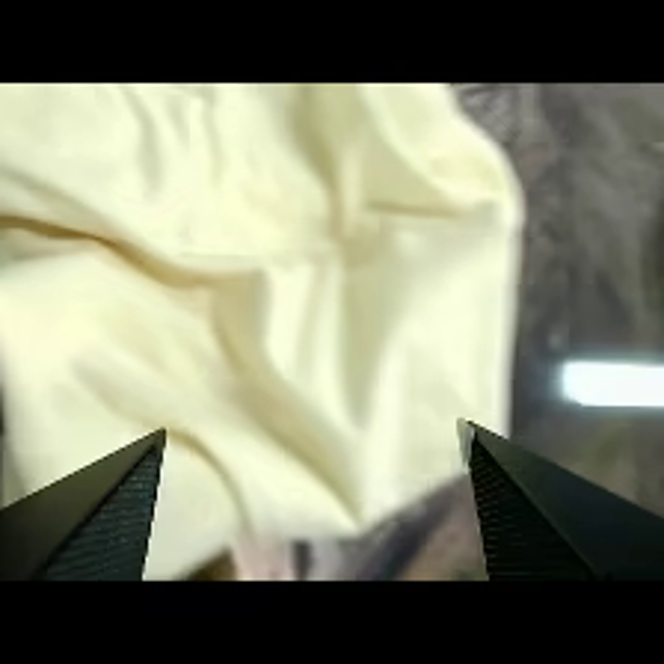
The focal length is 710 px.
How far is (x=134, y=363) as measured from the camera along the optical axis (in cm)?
27.4

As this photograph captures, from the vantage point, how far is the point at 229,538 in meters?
0.282

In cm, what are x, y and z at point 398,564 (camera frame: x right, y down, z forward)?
(4.1, 10.1, 32.5)

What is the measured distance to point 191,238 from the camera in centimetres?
29.5

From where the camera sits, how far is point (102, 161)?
0.928ft

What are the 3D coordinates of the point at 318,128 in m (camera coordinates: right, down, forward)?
(0.004, -0.099, 0.327)

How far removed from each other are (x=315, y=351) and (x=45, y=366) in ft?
0.367

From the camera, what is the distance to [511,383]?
37.6 cm

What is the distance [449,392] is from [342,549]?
0.297ft

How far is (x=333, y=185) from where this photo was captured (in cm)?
32.9

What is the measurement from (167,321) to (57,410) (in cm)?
5.5

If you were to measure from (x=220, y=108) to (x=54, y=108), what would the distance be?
0.070 metres

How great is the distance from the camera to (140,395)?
0.891 feet

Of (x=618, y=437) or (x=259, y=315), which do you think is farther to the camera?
(x=618, y=437)

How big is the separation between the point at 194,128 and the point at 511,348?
0.198 m

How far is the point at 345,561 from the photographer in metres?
0.312

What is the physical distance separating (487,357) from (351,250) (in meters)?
0.089

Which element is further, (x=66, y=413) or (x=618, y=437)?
(x=618, y=437)

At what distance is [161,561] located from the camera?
269mm

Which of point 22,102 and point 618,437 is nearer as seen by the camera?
point 22,102

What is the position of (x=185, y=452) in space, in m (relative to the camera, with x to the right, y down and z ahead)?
(-0.048, 0.042, 0.276)
